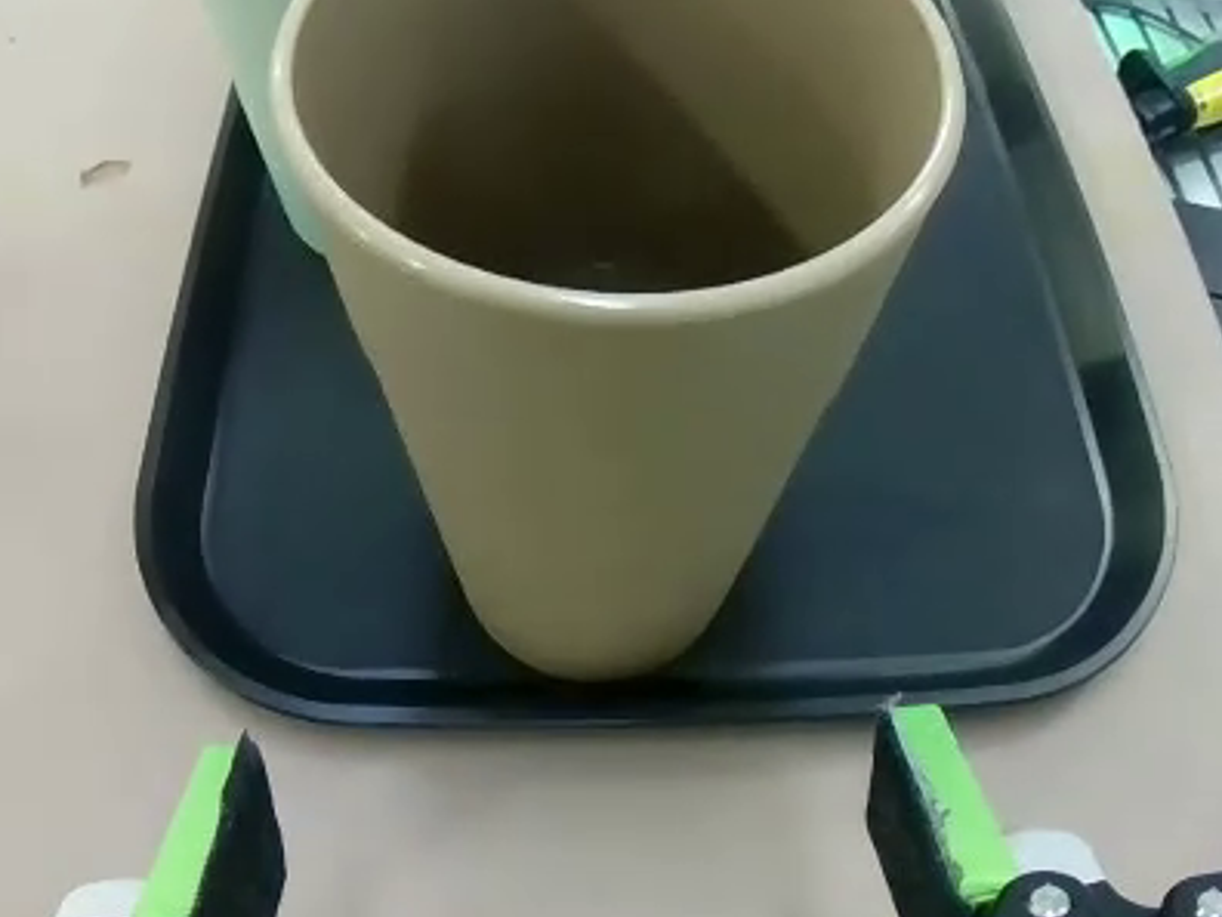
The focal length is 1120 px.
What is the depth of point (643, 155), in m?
0.202
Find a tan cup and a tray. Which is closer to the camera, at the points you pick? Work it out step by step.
Tan cup: pixel (621, 112), depth ≈ 19.5 cm
Tray: pixel (964, 541), depth ≈ 26.6 cm
Depths: 19.5 < 26.6
Closer: tan cup
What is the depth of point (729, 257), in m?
0.211
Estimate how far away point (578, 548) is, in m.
0.170
